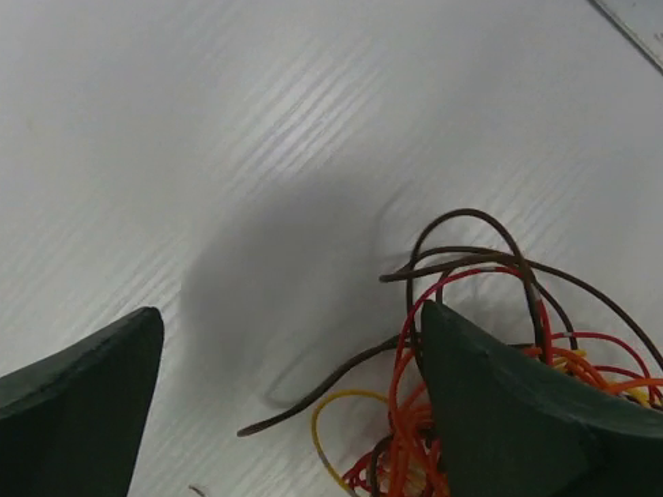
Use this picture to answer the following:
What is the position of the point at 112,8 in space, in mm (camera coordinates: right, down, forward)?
(-68, -75, 164)

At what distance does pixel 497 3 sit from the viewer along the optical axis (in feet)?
0.56

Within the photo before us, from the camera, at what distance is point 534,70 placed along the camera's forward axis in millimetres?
172

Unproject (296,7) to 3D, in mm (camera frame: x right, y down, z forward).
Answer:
(-11, -75, 167)

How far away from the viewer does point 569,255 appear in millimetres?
178

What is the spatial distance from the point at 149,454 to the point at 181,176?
3.68 inches

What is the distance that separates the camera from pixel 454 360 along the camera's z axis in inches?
4.70

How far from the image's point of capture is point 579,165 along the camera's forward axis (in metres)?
0.18

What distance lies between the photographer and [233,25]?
0.17 m

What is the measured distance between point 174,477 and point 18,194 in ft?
0.35

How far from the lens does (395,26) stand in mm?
169

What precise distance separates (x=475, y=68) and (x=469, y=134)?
0.02 metres

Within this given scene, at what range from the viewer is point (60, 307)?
172 millimetres

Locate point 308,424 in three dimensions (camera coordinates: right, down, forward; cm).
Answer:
(-0.8, 5.9, 17.9)

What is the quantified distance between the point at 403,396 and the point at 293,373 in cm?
3.7

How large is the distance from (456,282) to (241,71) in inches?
3.79

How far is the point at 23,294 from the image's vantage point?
0.17m

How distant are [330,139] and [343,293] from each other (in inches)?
1.95
